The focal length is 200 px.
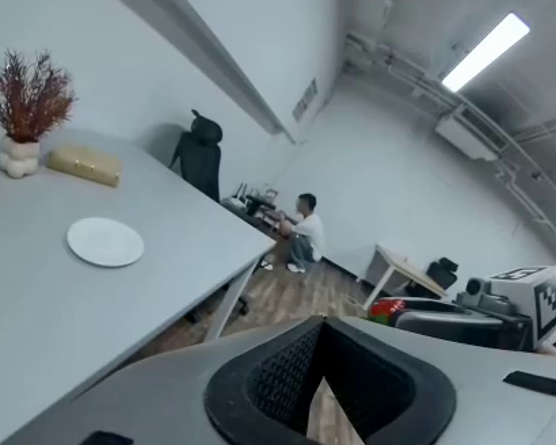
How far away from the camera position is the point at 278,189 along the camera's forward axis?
10.741 ft

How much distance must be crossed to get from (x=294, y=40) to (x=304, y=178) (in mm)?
1988

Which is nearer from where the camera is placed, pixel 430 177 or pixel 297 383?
pixel 297 383

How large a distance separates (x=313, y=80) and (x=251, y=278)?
7.797ft

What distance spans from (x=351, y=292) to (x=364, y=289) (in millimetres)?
453

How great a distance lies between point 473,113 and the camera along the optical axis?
67.46 inches

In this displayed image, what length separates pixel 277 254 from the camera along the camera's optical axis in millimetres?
2724

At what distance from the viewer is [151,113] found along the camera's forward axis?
3.412 feet

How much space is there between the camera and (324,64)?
209.1 cm

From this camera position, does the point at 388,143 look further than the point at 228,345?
Yes

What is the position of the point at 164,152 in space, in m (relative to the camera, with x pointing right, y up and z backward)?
(-0.783, 0.464, -1.311)

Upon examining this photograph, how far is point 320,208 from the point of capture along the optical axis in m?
3.153

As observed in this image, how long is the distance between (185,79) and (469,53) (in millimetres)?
2212

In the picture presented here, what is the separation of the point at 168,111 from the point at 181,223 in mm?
952

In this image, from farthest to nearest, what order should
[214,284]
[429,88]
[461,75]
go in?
[429,88] > [461,75] > [214,284]

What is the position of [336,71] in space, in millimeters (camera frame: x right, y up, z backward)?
(804, 2281, -2546)

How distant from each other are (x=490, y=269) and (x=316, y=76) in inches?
170.26

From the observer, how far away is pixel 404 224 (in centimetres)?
284.5

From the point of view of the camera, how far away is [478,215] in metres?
2.453

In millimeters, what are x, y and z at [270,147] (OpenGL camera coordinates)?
(-117, 998, -2644)

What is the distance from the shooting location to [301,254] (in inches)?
96.85

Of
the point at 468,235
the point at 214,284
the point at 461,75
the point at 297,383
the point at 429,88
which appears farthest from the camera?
the point at 468,235

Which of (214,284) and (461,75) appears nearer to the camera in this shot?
(214,284)
